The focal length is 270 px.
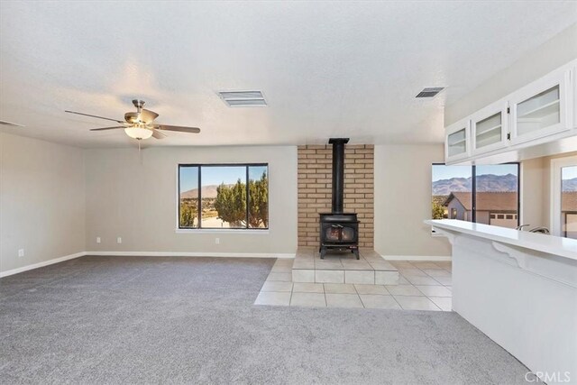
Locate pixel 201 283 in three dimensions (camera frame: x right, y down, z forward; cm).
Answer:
(-129, 135, 398)

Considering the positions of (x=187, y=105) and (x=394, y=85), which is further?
(x=187, y=105)

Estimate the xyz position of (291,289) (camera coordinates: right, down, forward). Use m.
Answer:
(0.04, 1.36, 3.74)

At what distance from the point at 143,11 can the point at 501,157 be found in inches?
107

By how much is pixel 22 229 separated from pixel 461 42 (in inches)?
257

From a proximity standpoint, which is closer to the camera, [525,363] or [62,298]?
[525,363]

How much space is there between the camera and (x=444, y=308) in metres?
3.14

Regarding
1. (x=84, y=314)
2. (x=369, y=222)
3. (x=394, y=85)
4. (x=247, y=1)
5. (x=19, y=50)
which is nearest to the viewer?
(x=247, y=1)

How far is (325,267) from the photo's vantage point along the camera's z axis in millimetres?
4199

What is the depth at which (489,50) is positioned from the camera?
6.07ft

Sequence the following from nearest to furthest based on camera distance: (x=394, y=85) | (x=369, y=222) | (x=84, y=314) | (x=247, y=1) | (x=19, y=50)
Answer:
(x=247, y=1)
(x=19, y=50)
(x=394, y=85)
(x=84, y=314)
(x=369, y=222)

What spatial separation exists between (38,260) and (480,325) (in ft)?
22.2

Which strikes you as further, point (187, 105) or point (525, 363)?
point (187, 105)

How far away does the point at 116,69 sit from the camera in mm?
2123

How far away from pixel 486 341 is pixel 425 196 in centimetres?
333

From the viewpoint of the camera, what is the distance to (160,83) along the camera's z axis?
240 cm

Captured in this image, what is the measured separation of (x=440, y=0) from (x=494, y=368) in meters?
2.58

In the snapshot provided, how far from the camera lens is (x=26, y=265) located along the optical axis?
4.63 metres

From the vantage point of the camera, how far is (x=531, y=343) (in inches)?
80.1

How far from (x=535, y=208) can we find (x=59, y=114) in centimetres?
718

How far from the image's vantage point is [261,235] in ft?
18.4

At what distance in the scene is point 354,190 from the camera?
5.45 meters

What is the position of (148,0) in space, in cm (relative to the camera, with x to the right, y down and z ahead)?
(-72, -99, 138)
